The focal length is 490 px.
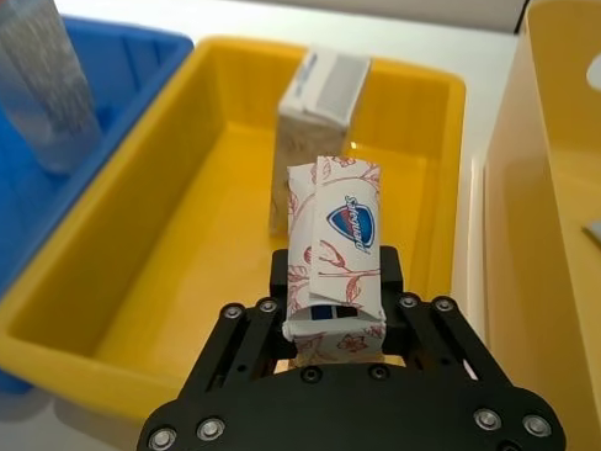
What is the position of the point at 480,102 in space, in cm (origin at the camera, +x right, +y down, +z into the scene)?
(15.5, -10.5, 40.6)

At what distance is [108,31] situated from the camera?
0.338 metres

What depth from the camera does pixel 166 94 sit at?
291 mm

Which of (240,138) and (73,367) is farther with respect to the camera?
(240,138)

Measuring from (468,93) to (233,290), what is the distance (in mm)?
274

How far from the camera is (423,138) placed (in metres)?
0.340

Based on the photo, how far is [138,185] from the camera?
26.8cm

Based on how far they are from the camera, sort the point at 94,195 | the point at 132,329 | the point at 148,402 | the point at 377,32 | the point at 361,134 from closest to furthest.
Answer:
1. the point at 148,402
2. the point at 94,195
3. the point at 132,329
4. the point at 361,134
5. the point at 377,32

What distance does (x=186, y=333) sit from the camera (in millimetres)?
267

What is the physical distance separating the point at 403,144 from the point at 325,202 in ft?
0.714

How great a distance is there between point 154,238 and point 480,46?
361mm

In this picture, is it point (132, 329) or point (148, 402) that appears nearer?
point (148, 402)

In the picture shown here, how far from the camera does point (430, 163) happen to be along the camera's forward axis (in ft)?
1.145

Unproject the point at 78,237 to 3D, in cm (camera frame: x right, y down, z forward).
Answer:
(-10.2, 0.5, 22.5)

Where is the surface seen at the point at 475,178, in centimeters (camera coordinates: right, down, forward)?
(12.9, -3.5, 34.9)

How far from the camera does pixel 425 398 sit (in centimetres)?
11.3

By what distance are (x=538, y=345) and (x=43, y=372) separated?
186 millimetres

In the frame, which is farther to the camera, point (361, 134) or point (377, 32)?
point (377, 32)

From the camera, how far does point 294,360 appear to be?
0.156m

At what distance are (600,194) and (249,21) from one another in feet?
1.146

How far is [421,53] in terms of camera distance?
45.0 centimetres

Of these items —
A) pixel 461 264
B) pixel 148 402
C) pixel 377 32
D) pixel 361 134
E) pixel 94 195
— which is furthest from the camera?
pixel 377 32

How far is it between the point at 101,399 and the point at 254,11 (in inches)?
16.38
